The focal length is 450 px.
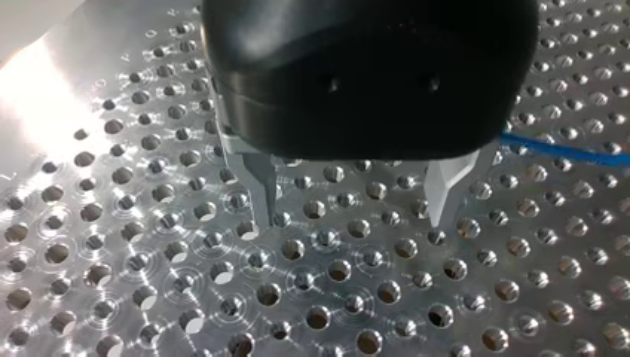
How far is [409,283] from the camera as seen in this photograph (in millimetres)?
173

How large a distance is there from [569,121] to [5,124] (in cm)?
26.4

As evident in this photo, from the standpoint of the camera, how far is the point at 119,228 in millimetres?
181

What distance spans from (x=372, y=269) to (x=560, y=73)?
152 mm

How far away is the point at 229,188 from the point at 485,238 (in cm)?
10.8

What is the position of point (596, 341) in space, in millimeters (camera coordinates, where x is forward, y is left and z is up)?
(163, -100, -54)

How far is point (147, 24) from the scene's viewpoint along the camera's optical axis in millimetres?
245

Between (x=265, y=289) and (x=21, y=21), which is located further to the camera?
(x=21, y=21)

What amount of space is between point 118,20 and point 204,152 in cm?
10.5

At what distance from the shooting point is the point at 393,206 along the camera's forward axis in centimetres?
19.0

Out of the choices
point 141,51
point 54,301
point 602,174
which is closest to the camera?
point 54,301

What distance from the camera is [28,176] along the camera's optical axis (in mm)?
192

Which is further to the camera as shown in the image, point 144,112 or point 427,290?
point 144,112

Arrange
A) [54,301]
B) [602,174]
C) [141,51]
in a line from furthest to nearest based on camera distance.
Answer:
1. [141,51]
2. [602,174]
3. [54,301]

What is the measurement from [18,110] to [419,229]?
0.19m

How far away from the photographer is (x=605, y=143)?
8.33 inches

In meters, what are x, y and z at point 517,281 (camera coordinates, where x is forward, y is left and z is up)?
(0.174, -0.076, -0.034)

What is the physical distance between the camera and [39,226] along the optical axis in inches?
7.09

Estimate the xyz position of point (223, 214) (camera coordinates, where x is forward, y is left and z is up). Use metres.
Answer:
(0.185, 0.040, -0.009)

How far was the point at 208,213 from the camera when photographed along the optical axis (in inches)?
7.54

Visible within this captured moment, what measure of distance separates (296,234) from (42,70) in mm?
156

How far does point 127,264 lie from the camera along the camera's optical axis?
0.568 feet

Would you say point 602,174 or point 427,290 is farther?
point 602,174
